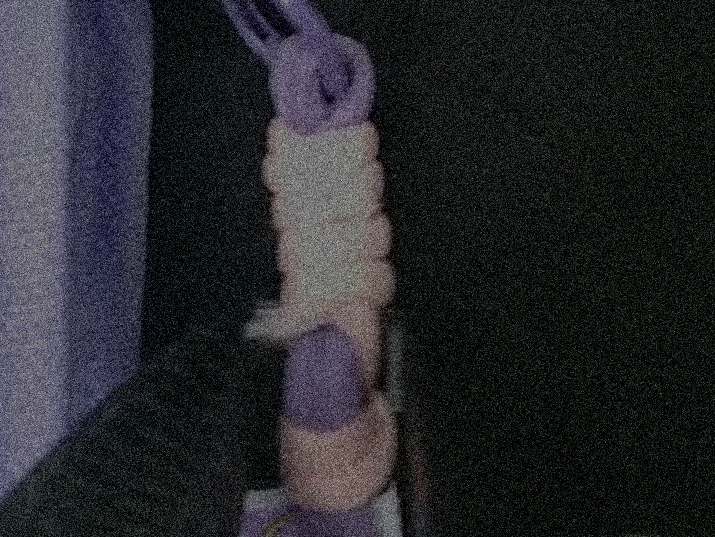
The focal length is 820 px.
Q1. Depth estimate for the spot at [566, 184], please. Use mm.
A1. ~141 millimeters

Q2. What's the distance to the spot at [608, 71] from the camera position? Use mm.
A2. ~138 millimeters

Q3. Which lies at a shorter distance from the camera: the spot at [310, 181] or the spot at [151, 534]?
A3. The spot at [151, 534]

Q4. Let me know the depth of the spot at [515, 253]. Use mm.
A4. ~144 millimeters

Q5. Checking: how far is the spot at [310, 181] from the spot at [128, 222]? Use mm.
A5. ~33 millimeters

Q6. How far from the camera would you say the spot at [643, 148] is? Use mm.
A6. ~141 millimeters

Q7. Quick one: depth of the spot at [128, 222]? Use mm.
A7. ~135 millimeters

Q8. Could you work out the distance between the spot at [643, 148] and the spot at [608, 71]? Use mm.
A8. ~15 millimeters

